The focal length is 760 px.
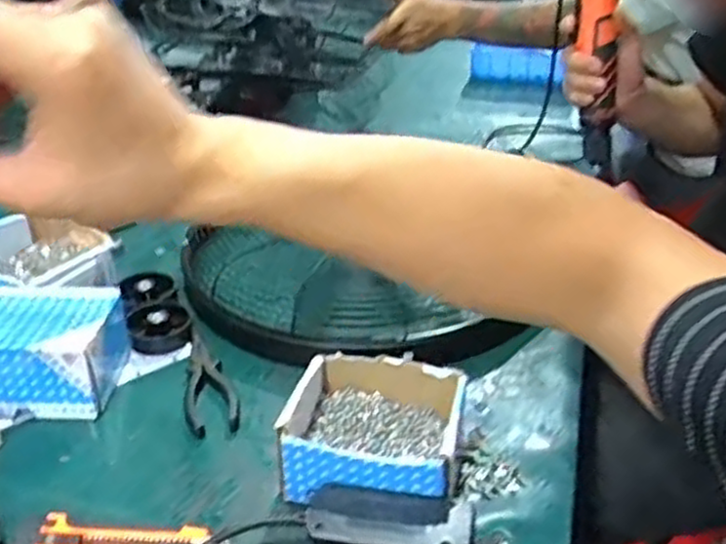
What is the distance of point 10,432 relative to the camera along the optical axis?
2.203ft

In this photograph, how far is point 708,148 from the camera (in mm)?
948

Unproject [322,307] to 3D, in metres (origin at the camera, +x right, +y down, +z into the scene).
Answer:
(-0.041, 0.036, 0.760)

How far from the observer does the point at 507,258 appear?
387mm

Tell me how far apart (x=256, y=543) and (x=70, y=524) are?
140 mm

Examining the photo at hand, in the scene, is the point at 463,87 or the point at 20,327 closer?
the point at 20,327

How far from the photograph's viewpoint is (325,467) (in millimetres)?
567

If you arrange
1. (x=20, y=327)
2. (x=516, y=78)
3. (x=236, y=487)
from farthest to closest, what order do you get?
(x=516, y=78) > (x=20, y=327) > (x=236, y=487)

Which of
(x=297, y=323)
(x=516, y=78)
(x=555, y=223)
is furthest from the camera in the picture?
(x=516, y=78)

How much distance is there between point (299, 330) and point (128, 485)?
0.227 m

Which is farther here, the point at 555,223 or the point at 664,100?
the point at 664,100

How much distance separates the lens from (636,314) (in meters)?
0.376

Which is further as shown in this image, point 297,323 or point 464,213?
point 297,323

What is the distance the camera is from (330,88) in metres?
1.330

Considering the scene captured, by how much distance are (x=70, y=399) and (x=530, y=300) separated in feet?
1.507

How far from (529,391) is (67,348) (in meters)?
0.414

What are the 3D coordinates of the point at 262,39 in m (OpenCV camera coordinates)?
(-0.172, -0.400, 1.304)

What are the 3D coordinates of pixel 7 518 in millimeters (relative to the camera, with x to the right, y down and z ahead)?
(-274, 190, 585)

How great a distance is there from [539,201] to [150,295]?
567mm

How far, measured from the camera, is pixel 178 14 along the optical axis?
1.142 metres

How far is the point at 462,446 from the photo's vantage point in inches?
25.21

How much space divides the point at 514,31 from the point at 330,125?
1.103ft

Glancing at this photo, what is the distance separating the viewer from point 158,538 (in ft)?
1.834
